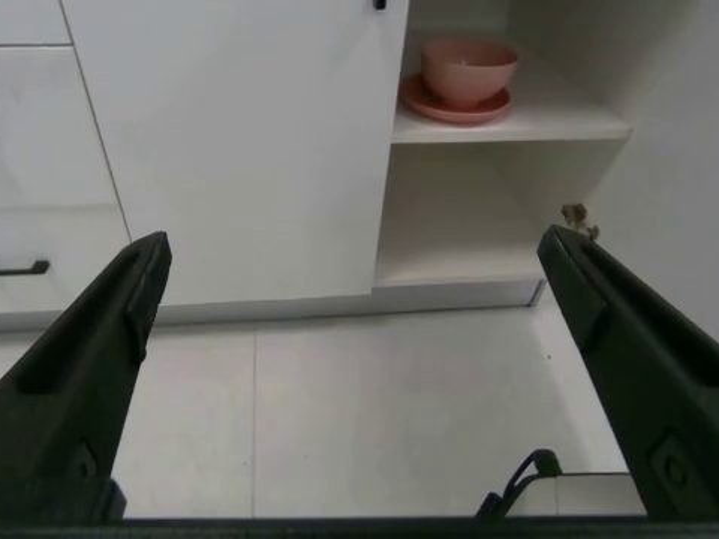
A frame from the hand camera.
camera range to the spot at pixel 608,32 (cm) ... 81
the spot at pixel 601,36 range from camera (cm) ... 83
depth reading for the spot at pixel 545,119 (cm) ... 78
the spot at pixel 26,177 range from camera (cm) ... 65
